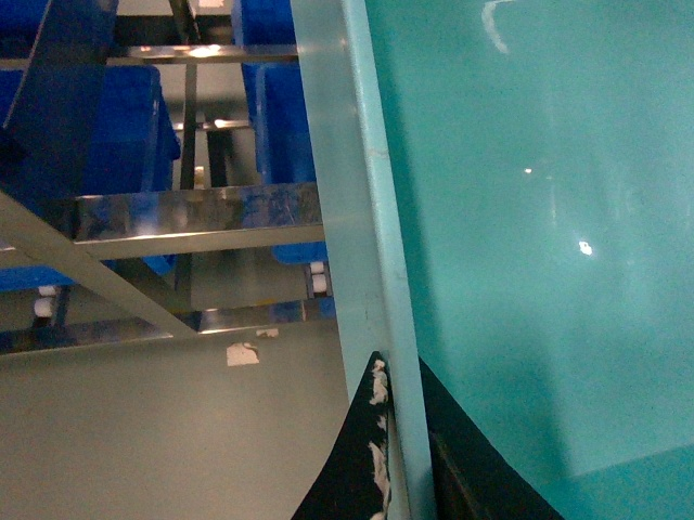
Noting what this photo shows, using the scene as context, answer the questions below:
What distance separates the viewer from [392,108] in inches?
7.08

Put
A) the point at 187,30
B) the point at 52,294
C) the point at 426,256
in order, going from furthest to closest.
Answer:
the point at 187,30
the point at 52,294
the point at 426,256

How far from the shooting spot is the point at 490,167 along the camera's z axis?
0.19 m

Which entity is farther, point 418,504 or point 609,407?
point 609,407

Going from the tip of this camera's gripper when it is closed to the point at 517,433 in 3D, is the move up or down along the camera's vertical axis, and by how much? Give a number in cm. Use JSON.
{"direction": "down", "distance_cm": 4.1}

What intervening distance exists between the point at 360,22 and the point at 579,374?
0.17 meters

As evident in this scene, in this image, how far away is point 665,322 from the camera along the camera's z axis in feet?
0.64

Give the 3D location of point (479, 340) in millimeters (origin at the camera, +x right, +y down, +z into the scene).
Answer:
(49, 28, 174)

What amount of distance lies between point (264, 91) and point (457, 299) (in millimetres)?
684

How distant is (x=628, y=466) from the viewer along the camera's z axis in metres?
0.18

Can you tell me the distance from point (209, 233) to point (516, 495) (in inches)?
11.95

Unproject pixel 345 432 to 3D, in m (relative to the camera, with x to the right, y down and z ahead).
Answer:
(-0.002, 0.026, 0.069)

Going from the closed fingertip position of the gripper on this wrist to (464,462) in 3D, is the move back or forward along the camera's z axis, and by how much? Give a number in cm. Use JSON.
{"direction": "back", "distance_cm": 3.5}

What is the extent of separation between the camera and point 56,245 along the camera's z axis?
1.045ft

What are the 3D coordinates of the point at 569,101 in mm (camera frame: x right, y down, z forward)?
(97, -77, 197)

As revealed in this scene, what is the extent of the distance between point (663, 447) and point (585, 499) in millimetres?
46

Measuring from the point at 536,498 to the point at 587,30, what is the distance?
21.4 centimetres

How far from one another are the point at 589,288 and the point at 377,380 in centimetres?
14.9

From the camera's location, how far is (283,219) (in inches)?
13.20

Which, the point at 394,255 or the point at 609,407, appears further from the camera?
the point at 609,407

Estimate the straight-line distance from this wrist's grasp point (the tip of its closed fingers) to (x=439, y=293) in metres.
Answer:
0.08

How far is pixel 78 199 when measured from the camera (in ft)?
1.06

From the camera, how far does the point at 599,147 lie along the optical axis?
19.9 cm

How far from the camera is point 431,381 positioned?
7.8cm

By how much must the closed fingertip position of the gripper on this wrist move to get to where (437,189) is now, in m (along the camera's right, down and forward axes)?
(0.025, -0.057, 0.080)

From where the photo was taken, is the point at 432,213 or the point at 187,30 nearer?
the point at 432,213

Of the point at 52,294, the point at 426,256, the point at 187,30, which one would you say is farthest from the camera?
the point at 187,30
